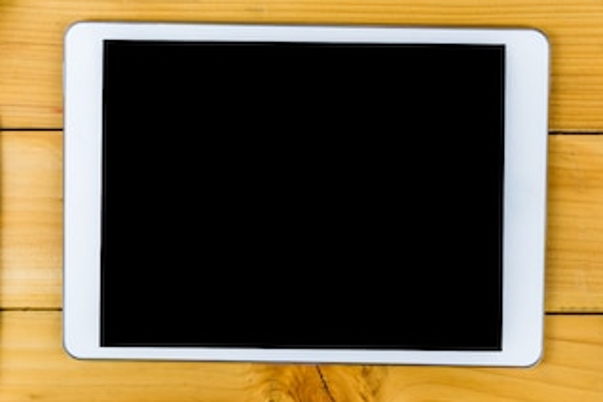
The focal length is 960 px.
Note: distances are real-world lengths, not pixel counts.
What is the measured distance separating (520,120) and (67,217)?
1.11 ft

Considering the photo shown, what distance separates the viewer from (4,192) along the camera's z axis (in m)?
0.75

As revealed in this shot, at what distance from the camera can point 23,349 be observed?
76 cm

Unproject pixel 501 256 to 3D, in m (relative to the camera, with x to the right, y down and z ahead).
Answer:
(0.14, 0.04, 0.67)

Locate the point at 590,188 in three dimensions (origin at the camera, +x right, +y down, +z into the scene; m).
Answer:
(0.22, -0.01, 0.71)

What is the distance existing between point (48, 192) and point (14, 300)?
0.09 metres

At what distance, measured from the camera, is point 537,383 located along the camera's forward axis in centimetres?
73

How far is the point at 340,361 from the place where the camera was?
71 centimetres

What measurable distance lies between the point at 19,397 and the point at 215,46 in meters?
0.31

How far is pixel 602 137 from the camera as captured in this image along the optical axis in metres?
0.71

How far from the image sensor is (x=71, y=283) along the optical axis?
73 cm

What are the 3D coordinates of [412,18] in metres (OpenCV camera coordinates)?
(0.08, -0.14, 0.71)

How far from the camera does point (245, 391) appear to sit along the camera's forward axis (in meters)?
0.75

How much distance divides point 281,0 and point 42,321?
304 mm

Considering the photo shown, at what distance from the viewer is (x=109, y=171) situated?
69 cm

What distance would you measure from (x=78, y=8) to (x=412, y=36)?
0.25m

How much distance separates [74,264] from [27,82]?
0.14 metres

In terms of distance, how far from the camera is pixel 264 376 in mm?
749
